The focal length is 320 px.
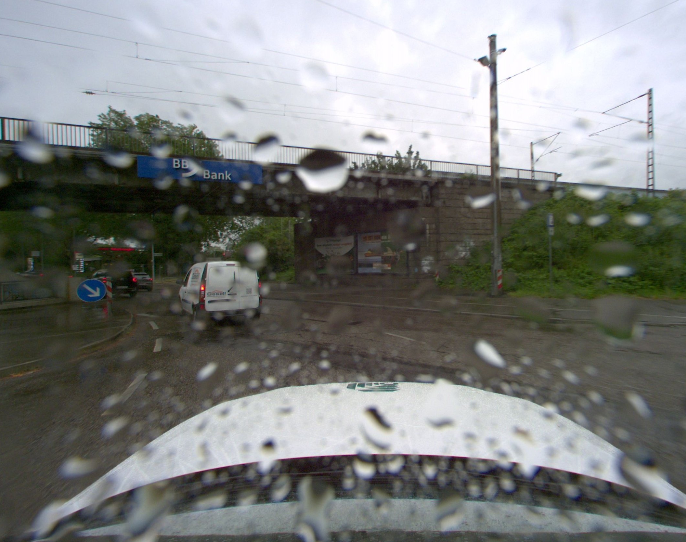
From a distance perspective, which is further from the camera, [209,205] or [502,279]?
[209,205]

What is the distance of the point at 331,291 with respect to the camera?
17.9 m

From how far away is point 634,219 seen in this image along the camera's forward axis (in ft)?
48.6

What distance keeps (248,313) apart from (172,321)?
8.84 ft

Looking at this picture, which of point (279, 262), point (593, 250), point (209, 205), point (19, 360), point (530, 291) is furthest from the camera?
point (279, 262)

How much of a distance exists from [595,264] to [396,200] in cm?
1035

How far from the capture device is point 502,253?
16.8 metres

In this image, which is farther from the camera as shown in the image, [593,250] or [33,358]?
[593,250]

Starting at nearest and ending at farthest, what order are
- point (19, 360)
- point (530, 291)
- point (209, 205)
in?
point (19, 360)
point (530, 291)
point (209, 205)

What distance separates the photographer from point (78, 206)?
19664 mm

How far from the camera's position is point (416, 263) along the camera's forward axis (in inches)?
712

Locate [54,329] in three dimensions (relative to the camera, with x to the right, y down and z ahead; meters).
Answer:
(-7.01, 1.39, 8.37)

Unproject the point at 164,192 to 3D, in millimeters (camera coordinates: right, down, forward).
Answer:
(-9976, -4381, 18524)

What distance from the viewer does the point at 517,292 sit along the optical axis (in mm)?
13270

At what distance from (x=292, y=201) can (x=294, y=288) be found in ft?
18.4

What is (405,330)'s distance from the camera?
25.0 feet

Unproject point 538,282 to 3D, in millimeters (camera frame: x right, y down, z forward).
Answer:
(8988, 542, 13747)

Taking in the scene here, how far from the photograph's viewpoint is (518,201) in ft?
62.9

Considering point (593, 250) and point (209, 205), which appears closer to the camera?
point (593, 250)

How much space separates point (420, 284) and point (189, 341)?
12.9 meters

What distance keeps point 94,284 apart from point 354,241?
46.9 ft

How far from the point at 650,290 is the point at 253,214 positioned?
22.8 meters

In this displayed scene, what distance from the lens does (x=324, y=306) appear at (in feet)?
42.2
